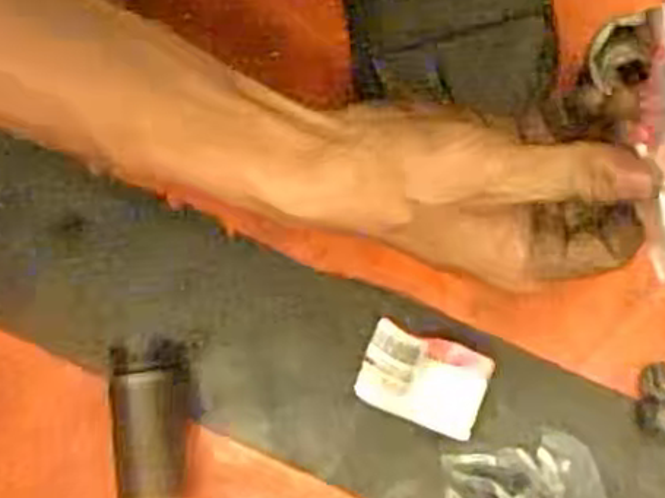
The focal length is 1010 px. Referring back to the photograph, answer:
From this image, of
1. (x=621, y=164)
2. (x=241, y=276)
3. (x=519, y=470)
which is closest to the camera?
(x=621, y=164)

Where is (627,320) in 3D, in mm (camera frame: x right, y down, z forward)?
(151, 37, 507)

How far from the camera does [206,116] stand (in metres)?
0.380

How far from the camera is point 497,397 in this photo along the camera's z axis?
51.1 centimetres

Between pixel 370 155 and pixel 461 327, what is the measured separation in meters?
0.178

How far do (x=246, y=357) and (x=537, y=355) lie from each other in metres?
0.148

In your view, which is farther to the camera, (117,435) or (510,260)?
(117,435)

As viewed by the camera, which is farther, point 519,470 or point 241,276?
point 241,276

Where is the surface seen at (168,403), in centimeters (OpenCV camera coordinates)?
(-7.6, 7.3, 51.2)

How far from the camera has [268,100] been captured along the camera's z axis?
1.278 ft

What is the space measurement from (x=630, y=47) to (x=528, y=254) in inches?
7.35

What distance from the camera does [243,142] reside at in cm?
37.9

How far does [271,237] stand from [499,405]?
147 millimetres

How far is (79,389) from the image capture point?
535 mm

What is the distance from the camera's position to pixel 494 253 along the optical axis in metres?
0.379

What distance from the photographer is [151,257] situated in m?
0.552

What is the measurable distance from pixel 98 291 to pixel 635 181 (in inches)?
12.23

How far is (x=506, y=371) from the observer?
515 mm

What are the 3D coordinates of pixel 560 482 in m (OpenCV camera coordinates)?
(0.111, 0.113, 0.488)

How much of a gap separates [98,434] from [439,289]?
0.182 meters

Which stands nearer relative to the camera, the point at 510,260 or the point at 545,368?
the point at 510,260

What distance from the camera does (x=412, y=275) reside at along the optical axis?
1.749ft

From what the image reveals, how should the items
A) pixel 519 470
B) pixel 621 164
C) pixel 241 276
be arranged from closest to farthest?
pixel 621 164 < pixel 519 470 < pixel 241 276
